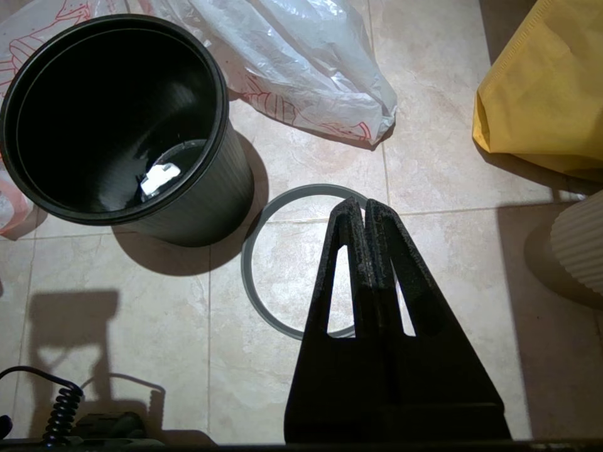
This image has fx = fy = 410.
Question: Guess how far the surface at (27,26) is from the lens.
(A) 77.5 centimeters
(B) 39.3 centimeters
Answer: (A)

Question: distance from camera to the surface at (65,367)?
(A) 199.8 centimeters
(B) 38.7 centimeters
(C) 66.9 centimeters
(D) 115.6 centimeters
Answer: (C)

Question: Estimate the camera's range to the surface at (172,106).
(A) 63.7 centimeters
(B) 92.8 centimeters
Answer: (A)

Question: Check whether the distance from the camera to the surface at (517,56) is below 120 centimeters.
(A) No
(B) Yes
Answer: (B)

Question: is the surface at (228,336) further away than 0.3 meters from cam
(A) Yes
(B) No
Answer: (A)

